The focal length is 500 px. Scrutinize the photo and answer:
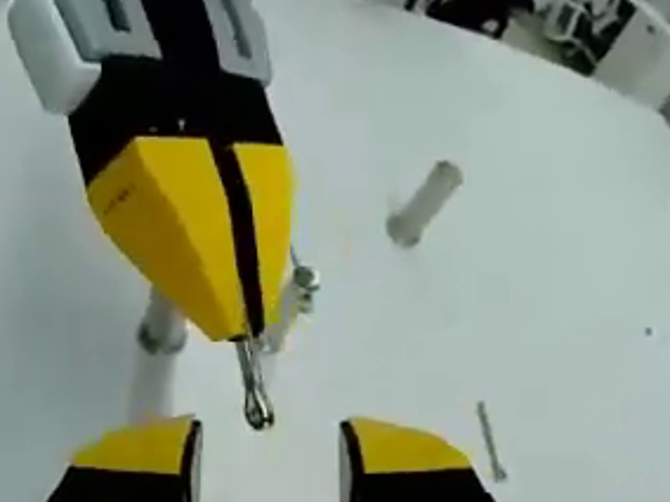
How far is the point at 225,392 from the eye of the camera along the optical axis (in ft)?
0.775

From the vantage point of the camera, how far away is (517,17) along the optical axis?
2.234m

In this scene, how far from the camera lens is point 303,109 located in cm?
39.4

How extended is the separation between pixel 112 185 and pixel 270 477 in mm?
173

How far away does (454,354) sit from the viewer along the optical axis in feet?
1.008

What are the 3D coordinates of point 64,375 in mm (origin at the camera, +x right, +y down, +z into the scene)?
(-123, 62, 205)

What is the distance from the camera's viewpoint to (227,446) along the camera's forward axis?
0.724 feet

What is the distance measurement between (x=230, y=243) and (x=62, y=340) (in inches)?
6.23

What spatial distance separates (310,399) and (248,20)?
18.6cm

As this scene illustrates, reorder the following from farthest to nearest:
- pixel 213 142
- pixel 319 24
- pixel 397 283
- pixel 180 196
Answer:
pixel 319 24 > pixel 397 283 > pixel 213 142 > pixel 180 196

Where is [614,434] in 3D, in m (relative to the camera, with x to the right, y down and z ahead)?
(0.218, 0.142, 0.323)

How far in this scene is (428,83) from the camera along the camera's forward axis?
1.661 ft

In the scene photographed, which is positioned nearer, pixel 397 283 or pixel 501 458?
pixel 501 458

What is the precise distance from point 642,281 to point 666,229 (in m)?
0.171

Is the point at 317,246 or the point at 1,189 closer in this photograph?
the point at 1,189

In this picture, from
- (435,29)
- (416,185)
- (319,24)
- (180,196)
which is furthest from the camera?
(435,29)

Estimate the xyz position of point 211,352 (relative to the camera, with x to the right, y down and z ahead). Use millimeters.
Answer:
(-61, 52, 245)

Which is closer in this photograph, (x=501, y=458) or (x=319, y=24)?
(x=501, y=458)

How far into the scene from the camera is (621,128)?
71.5 centimetres

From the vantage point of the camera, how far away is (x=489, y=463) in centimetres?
27.1

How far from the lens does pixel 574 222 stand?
0.465 metres

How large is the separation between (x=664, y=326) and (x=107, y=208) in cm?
52.2

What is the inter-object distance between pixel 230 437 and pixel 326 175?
7.84 inches
